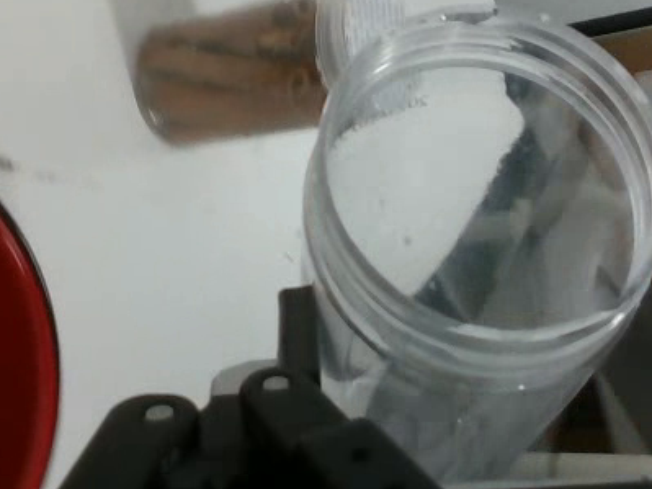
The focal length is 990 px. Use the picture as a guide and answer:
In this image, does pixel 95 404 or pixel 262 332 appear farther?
pixel 262 332

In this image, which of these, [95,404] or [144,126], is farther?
[144,126]

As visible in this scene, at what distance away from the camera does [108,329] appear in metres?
0.44

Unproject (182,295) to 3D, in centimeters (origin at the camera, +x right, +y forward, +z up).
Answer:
(-7.0, 48.3, -2.5)

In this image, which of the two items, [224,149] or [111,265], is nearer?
[111,265]

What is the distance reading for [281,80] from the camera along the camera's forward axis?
427 mm

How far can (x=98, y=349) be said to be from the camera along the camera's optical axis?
17.08 inches

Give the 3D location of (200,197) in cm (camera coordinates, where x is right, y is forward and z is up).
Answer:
(-6.4, 50.1, 2.4)

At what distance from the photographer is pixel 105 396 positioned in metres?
0.43

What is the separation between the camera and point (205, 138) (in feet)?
1.55

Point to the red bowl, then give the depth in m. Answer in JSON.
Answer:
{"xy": [8, 311], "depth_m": 0.330}

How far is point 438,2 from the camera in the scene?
771 millimetres

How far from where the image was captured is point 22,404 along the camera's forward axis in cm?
33.1

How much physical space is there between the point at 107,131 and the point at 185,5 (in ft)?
0.31

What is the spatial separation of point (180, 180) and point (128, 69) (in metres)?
0.06

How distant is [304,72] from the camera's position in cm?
42.0

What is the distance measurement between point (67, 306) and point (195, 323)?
0.09m

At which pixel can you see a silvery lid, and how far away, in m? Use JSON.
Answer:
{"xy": [360, 15], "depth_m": 0.414}

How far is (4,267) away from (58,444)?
0.375 feet
